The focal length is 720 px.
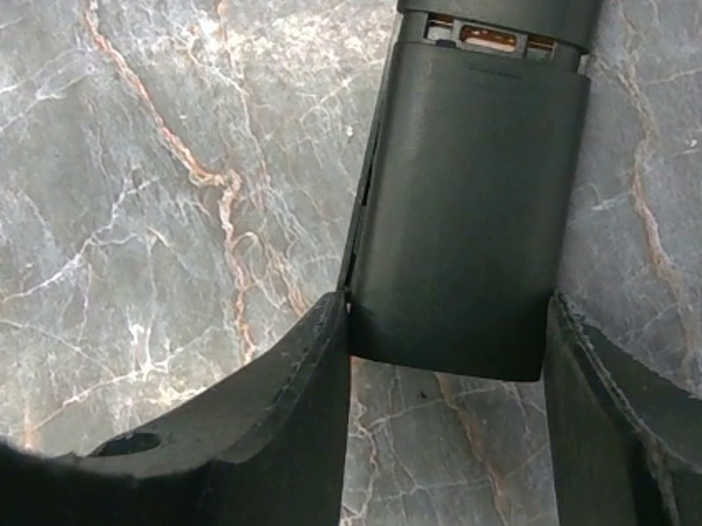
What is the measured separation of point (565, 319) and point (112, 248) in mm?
103

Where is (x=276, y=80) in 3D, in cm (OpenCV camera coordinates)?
(-1.6, -4.0, 15.8)

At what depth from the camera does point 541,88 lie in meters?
0.13

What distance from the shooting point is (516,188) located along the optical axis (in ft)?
0.45

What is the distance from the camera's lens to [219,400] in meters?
0.09

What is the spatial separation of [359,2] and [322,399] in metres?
0.09

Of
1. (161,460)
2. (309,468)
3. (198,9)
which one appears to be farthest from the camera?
(198,9)

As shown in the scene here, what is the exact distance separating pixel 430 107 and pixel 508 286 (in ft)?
0.12

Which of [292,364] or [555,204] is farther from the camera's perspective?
[555,204]

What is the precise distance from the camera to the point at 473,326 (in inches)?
5.48

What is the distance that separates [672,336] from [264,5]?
113 mm

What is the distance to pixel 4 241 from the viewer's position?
0.18 m

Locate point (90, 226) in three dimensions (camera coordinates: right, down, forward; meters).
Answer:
(-0.057, -0.009, 0.171)

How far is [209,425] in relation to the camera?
0.277 ft

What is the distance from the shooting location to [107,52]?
16.7 centimetres

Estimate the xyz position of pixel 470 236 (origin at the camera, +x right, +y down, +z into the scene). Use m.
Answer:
(0.024, -0.005, 0.137)

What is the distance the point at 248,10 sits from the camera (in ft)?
0.52

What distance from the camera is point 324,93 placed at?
156mm

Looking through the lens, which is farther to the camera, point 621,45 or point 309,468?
point 621,45

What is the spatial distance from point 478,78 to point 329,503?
80mm

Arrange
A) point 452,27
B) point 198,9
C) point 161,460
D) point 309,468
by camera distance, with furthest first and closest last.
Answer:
point 198,9, point 452,27, point 309,468, point 161,460

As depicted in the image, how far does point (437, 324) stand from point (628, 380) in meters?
0.05

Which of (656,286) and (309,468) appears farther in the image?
(656,286)
